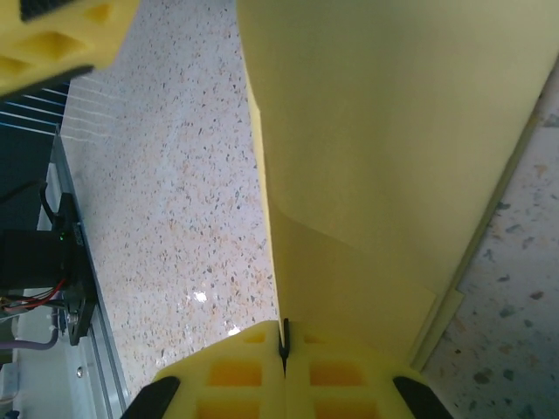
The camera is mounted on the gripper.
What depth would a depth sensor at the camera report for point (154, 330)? 215 millimetres
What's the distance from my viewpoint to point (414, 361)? 90 millimetres
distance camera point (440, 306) 86 millimetres
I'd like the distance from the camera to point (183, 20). 222 millimetres
